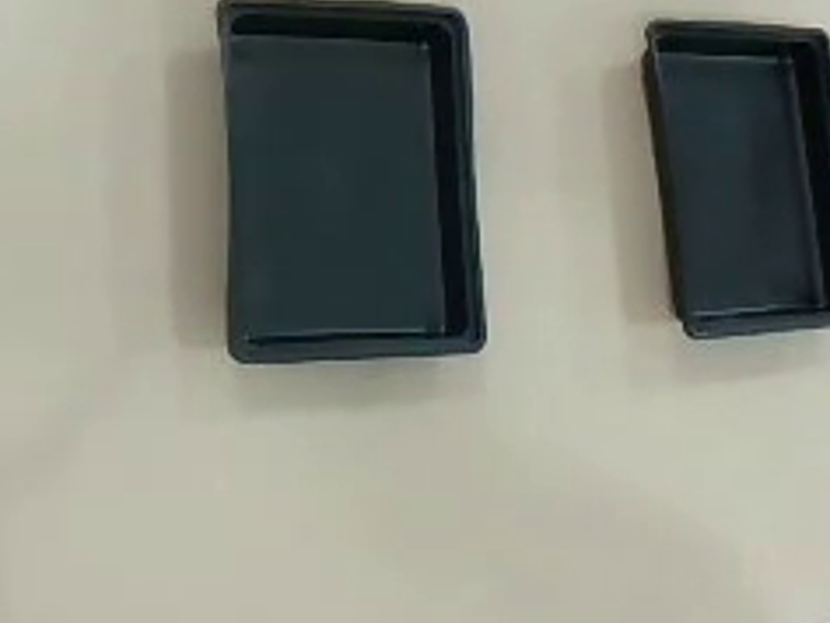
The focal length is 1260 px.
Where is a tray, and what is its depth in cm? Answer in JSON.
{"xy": [344, 92], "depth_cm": 67.1}
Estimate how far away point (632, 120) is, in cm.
73.2
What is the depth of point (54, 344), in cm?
62.0
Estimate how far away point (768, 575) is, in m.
0.758
